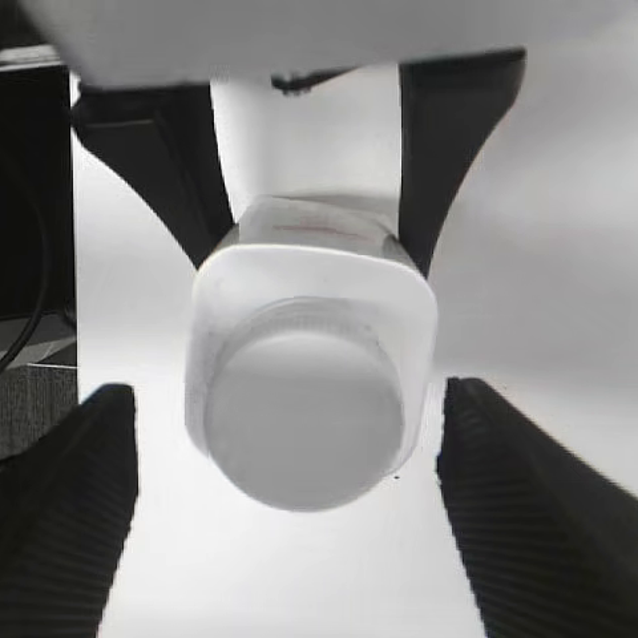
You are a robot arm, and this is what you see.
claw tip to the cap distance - 0.3 centimetres
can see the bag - no
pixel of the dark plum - not in view
